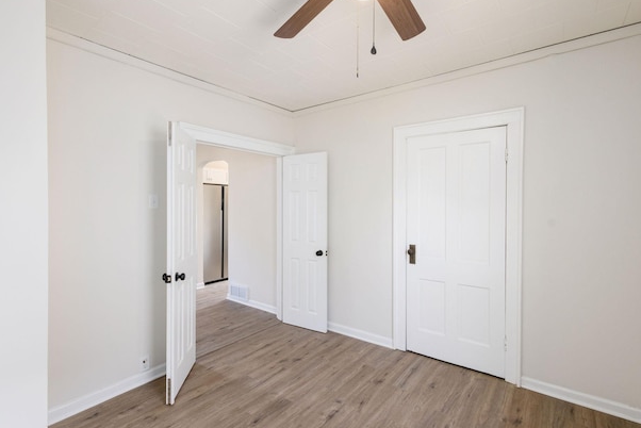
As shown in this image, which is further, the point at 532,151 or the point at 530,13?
the point at 532,151

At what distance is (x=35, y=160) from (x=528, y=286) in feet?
10.9

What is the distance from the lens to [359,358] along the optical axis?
3061 mm

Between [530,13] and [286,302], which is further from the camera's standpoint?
[286,302]

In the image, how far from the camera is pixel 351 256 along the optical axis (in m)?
3.58

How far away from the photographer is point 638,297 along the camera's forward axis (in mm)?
2167

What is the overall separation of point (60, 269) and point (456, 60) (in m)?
3.45

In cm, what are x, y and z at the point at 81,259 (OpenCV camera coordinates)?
(-177, 33, 227)

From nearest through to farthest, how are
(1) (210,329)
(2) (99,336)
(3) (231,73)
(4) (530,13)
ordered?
1. (4) (530,13)
2. (2) (99,336)
3. (3) (231,73)
4. (1) (210,329)

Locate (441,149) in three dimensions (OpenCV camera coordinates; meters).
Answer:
(1.14, -0.61, 2.94)

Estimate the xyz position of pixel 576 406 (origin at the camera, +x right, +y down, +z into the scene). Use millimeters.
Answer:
(1903, 1428, 2329)

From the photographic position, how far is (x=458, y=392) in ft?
8.20

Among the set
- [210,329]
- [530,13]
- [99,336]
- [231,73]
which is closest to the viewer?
[530,13]

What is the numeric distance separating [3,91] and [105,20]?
1.02 m

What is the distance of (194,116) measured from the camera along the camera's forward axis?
2.97 m

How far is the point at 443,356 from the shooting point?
298 centimetres

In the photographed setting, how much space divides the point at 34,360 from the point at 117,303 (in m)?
1.09

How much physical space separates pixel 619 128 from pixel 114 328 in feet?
13.3

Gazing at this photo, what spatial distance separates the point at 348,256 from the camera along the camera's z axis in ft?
11.8

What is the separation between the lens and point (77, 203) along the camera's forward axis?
2.24 metres

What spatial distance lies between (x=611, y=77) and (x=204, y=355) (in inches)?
162

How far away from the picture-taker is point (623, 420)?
2177 mm
